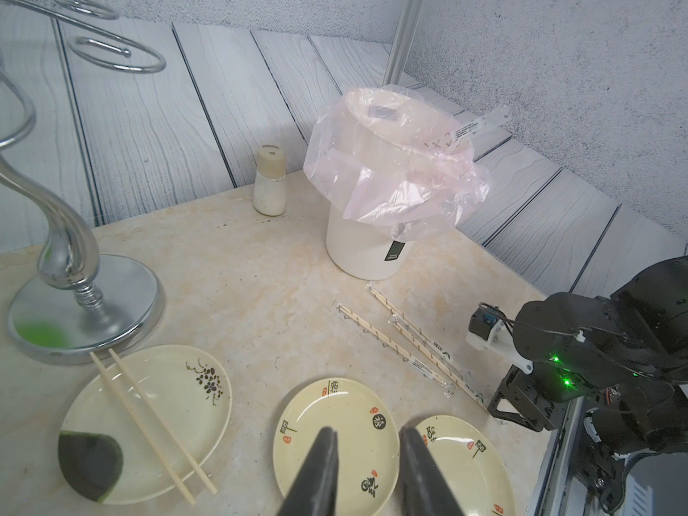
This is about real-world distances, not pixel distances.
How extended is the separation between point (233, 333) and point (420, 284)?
1.119 ft

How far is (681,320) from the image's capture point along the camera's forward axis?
0.211 metres

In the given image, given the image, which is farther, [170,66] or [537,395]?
[170,66]

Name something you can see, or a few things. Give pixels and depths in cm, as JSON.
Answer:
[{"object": "pink-bag-lined white bin", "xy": [362, 250], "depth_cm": 47.6}, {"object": "cream plate", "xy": [205, 425], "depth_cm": 32.4}]

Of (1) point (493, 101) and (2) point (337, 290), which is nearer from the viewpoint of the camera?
(2) point (337, 290)

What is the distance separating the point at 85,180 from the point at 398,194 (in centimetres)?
44.3

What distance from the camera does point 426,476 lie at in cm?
6.7

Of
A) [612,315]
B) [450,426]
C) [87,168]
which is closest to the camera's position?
[612,315]

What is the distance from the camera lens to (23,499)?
0.857ft

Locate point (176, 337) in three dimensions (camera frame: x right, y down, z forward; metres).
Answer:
(-0.218, 0.099, 0.387)

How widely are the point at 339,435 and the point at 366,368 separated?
0.095m

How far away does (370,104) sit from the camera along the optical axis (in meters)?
0.461

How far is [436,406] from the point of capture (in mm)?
399

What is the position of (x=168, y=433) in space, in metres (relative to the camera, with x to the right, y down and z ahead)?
(-0.187, 0.177, 0.311)

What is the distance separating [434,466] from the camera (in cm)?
7.1

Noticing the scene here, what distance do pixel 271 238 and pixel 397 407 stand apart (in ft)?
1.120

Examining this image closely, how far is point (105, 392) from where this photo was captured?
320 mm

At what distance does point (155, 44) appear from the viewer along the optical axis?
0.416 metres
